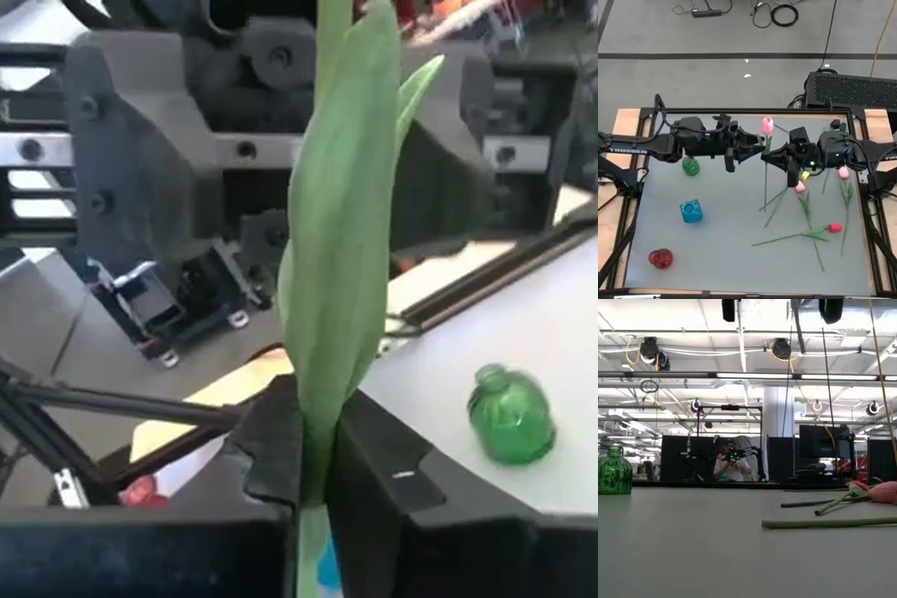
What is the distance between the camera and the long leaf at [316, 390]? It's about 9.4 centimetres away.
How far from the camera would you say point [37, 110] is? About 14.8 centimetres from the camera.
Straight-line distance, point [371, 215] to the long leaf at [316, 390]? I get 3.2 centimetres.
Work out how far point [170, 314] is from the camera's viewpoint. Roughly 284.9 centimetres.
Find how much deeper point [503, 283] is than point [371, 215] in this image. It's 57.5 centimetres farther away.
